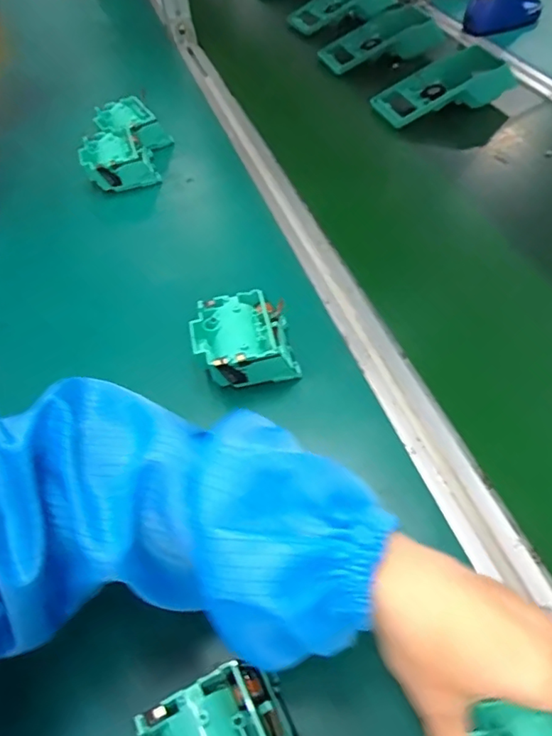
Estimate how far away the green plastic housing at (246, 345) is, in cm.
45.1
